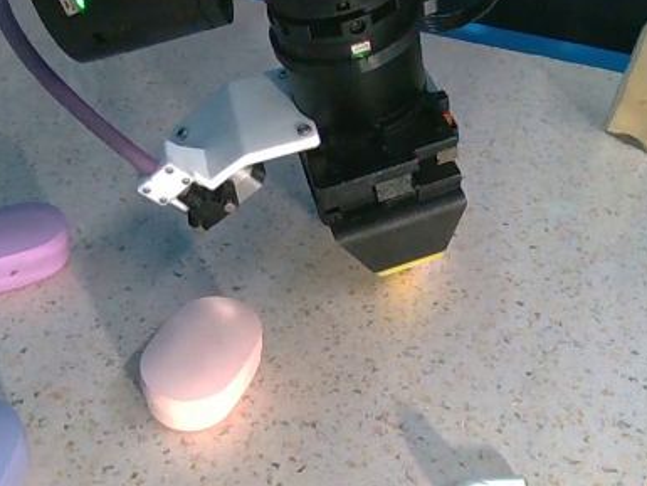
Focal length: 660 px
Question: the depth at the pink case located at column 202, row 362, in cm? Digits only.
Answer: 25.6

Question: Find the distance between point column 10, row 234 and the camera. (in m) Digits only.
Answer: 0.305

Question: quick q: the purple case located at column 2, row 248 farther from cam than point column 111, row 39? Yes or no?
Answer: yes

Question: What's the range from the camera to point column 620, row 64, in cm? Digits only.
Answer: 62.3

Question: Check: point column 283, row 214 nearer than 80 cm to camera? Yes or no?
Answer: yes

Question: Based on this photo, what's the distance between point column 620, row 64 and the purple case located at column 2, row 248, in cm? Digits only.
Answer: 56.5

